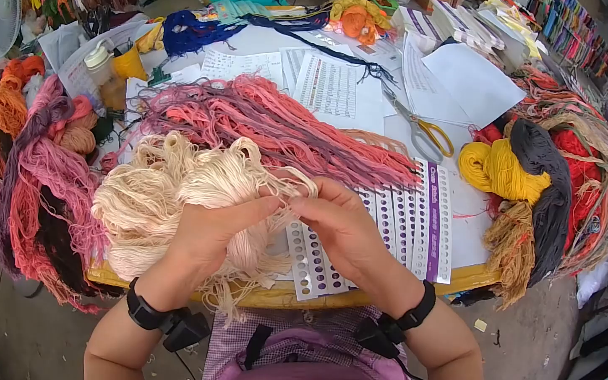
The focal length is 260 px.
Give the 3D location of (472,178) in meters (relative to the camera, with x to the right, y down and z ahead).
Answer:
(0.355, -0.017, 0.458)

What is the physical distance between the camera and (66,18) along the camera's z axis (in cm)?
131.3

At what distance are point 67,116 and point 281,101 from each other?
1.514 ft

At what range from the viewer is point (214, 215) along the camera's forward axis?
226 mm

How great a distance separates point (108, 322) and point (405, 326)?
0.350 metres

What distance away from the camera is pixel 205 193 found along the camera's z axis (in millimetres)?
223

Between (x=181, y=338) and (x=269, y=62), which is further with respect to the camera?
(x=269, y=62)

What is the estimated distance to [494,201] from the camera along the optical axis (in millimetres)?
446

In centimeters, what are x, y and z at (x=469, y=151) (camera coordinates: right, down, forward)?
(34.5, -7.1, 45.1)

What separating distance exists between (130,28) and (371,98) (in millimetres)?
644

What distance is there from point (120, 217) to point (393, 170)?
0.459 meters

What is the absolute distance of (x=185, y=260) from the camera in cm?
21.5

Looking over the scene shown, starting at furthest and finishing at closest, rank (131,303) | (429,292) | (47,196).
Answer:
1. (47,196)
2. (429,292)
3. (131,303)

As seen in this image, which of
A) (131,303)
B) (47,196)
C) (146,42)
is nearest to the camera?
(131,303)

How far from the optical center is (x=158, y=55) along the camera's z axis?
2.100 ft

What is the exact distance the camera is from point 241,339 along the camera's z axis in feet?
1.453

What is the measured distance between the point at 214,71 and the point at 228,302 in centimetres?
52.7

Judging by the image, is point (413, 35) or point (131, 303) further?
point (413, 35)

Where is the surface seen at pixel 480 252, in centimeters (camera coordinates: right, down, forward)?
(33.7, 12.3, 39.8)

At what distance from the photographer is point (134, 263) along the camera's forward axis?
29.6 centimetres

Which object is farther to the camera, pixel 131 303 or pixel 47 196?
pixel 47 196

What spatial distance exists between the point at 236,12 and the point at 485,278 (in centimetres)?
103.0

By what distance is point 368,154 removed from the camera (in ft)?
1.502
